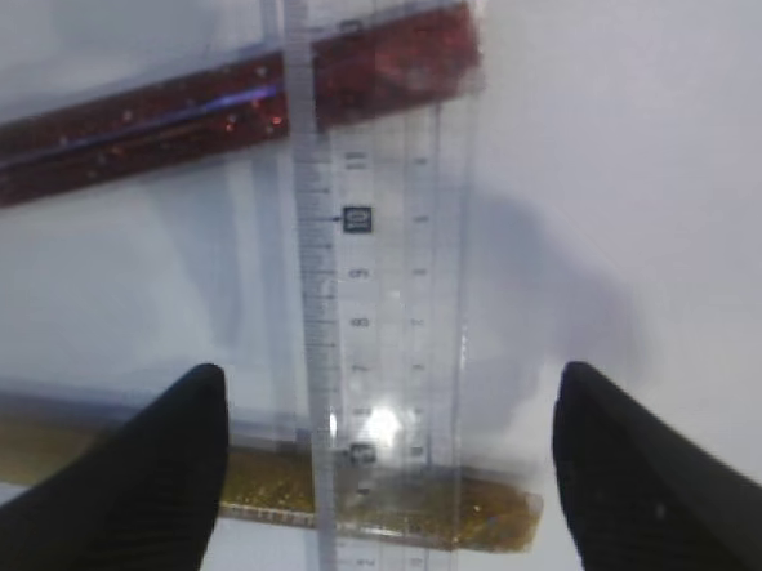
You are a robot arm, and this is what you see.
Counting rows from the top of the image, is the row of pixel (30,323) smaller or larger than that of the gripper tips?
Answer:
smaller
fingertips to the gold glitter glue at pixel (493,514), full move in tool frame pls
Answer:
right 22 mm / down 32 mm / forward 7 mm
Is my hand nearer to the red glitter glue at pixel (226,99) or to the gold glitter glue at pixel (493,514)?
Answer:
gold glitter glue
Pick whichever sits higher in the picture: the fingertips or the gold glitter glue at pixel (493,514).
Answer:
the fingertips
